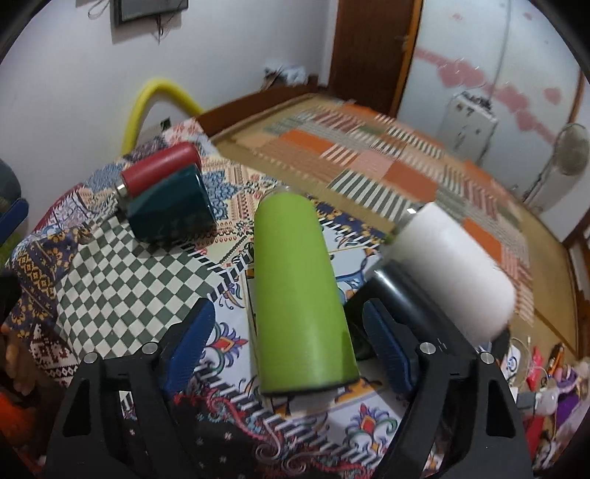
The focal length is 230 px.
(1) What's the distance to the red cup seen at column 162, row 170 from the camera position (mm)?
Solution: 247 millimeters
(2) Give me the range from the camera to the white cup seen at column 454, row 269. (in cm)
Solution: 14.5 centimeters
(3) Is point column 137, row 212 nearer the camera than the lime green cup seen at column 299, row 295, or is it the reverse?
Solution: the lime green cup seen at column 299, row 295
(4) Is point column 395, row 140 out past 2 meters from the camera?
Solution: no
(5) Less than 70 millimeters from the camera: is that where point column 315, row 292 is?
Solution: no
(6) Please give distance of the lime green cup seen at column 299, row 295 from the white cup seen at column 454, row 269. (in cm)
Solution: 12.4 centimeters
